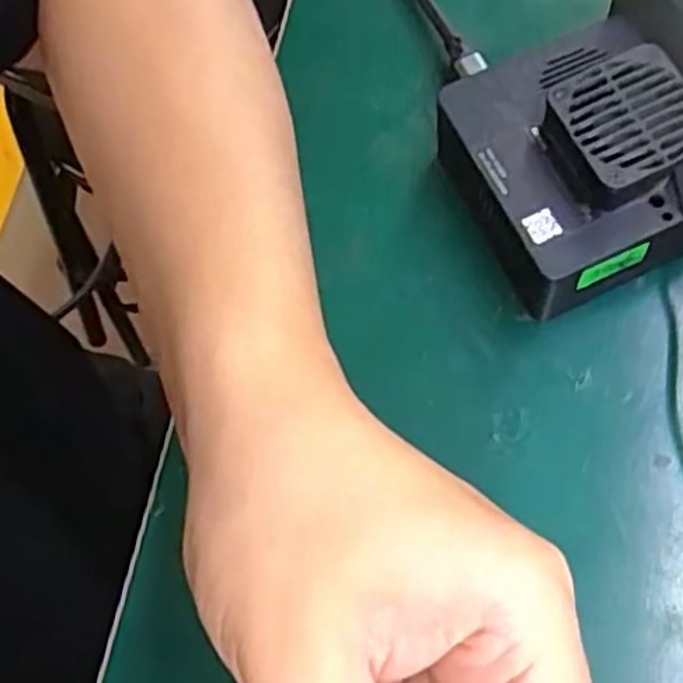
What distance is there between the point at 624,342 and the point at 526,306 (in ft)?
0.115

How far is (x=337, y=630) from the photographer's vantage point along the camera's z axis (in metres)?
0.156

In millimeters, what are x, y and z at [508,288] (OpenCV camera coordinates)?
(58, -18, 280)

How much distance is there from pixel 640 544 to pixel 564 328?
0.246 feet

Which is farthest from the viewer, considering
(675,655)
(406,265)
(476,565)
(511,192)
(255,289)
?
(406,265)

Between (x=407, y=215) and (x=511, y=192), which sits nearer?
(x=511, y=192)

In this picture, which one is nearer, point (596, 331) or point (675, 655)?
point (675, 655)

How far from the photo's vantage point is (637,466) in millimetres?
251

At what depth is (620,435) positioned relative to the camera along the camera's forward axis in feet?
0.835

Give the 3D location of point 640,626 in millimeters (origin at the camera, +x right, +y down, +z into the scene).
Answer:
(90, 85, 232)

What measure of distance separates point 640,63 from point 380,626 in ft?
0.615

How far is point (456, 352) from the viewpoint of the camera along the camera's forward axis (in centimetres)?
27.4

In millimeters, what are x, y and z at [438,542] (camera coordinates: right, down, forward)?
(20, 40, 160)

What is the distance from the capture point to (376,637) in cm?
16.2

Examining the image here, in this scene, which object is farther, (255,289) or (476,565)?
(255,289)

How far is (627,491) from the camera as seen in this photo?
24.8 centimetres

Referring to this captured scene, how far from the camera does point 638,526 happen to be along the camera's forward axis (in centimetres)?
24.3

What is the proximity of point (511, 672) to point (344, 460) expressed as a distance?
5.3cm

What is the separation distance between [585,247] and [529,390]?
0.050 m

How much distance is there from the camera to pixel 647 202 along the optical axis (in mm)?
249

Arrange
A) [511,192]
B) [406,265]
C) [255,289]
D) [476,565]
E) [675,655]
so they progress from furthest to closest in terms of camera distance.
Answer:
[406,265] → [511,192] → [675,655] → [255,289] → [476,565]

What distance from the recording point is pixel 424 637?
0.160 meters

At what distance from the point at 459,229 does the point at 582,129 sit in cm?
6.2
